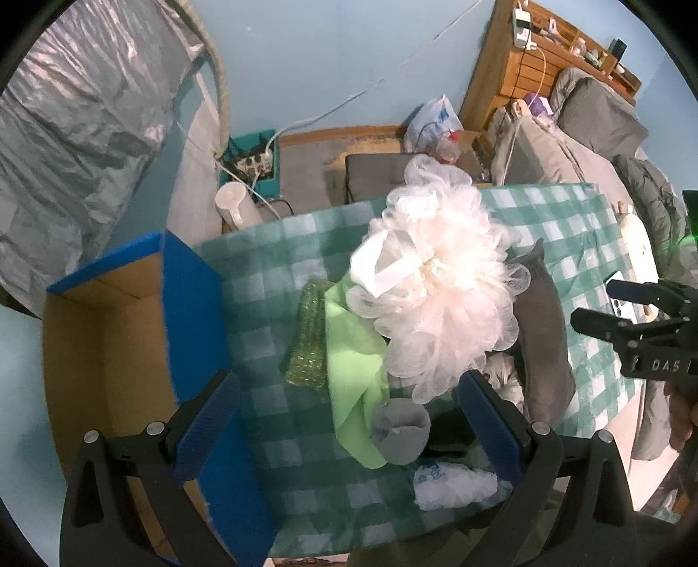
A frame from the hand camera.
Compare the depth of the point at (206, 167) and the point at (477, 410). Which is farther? point at (206, 167)
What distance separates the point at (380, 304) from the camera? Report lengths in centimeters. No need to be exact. 18
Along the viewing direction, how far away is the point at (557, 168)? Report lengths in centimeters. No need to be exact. 65
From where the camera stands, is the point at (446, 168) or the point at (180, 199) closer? point at (446, 168)
